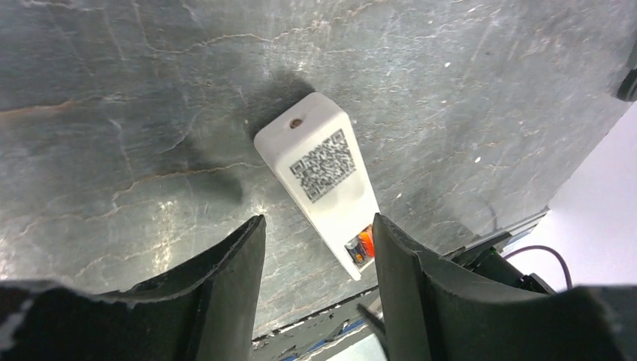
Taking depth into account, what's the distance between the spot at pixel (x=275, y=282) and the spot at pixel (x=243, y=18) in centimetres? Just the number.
15.9
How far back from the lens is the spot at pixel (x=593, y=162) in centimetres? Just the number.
62.5
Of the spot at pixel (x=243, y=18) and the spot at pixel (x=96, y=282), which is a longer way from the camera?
spot at pixel (x=96, y=282)
